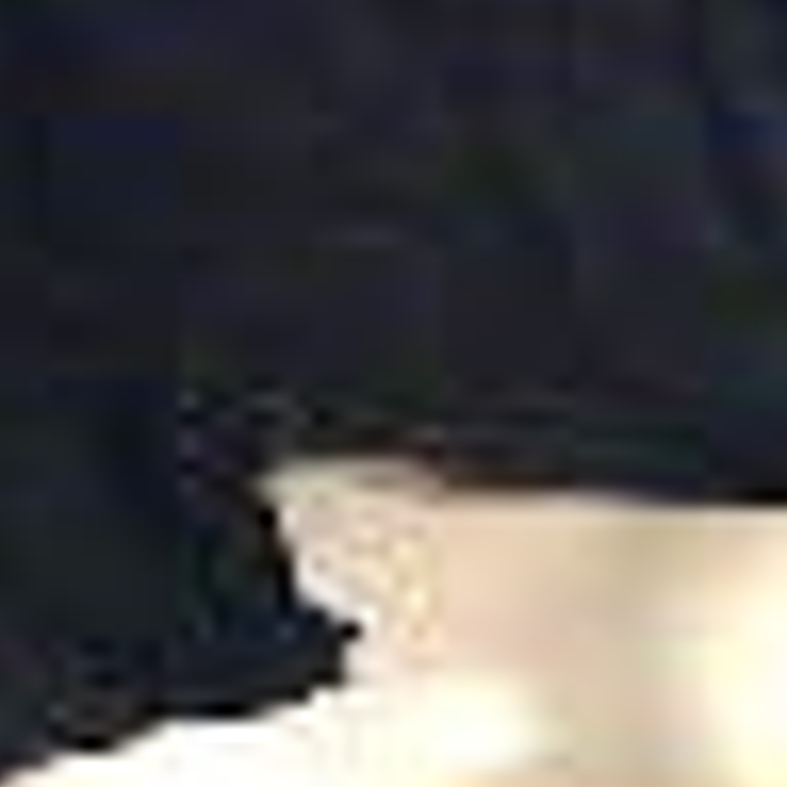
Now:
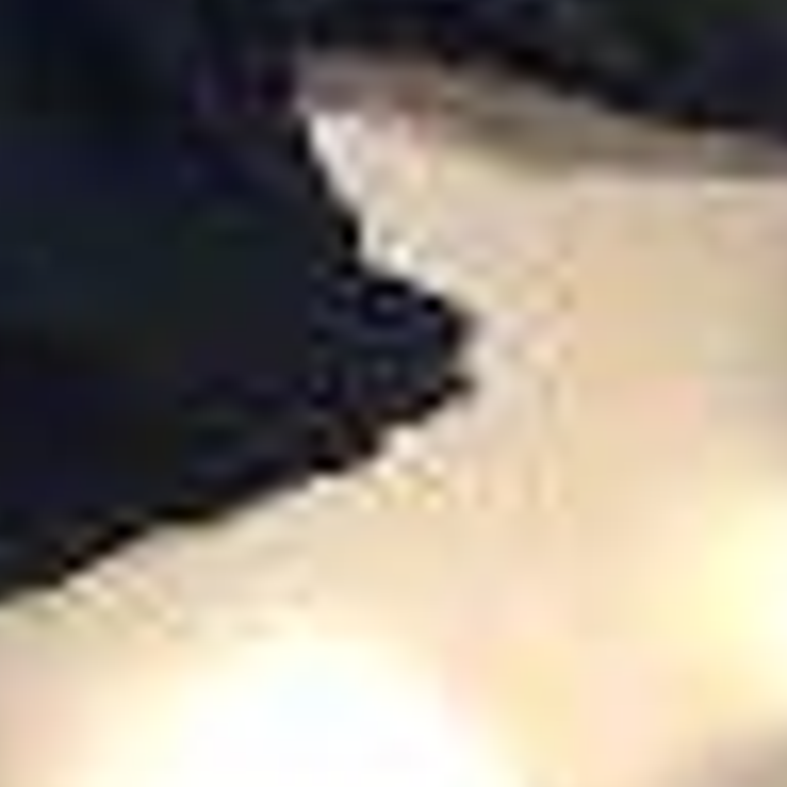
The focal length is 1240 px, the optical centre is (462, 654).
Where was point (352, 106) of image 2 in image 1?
[312, 461]
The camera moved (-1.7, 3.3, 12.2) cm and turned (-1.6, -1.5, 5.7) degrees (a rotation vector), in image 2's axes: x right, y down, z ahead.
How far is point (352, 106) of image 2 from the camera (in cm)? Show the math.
Same point in image 1: (312, 461)
Lens distortion: too large to triangulate
Depth ≈ 18.4 cm
